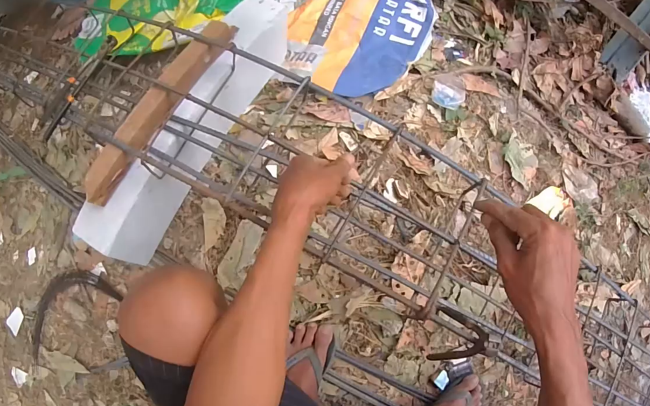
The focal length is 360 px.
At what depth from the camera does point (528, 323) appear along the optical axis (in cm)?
27.5

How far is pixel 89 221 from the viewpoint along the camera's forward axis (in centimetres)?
51.3

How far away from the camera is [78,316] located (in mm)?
637

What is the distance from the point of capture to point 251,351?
298 millimetres

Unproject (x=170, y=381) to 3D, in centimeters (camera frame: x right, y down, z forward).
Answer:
(-16.1, 17.0, 30.4)

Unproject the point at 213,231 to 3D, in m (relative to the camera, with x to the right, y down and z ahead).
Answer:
(-0.236, 0.053, 0.733)

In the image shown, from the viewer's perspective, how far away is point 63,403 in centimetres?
58.3

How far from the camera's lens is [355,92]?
0.784m

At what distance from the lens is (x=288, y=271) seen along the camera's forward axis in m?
0.355

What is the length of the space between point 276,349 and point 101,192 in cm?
39.4

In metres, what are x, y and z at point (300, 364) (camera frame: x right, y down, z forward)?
(-0.049, 0.301, 0.626)

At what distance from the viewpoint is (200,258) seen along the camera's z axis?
0.727m

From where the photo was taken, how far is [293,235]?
36.8 cm
